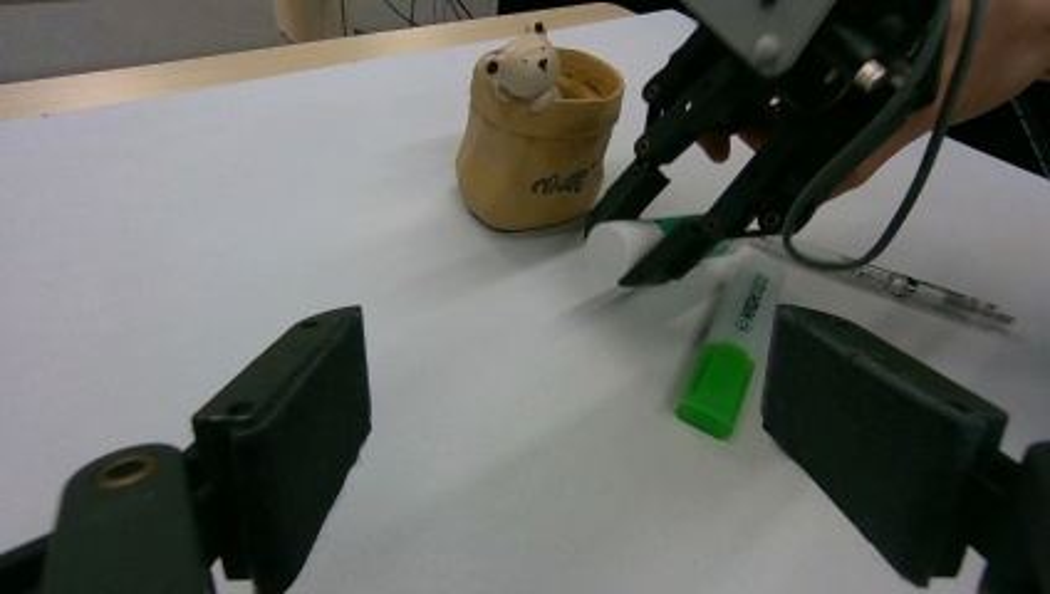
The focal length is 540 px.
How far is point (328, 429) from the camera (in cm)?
8.0
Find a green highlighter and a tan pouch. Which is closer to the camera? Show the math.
Green highlighter: at (729, 355), depth: about 24.1 cm
Tan pouch: at (538, 149), depth: about 26.6 cm
Compare the depths: 24.1 < 26.6
Closer to the camera: green highlighter
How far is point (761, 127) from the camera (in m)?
0.230
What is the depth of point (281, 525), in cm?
6.7
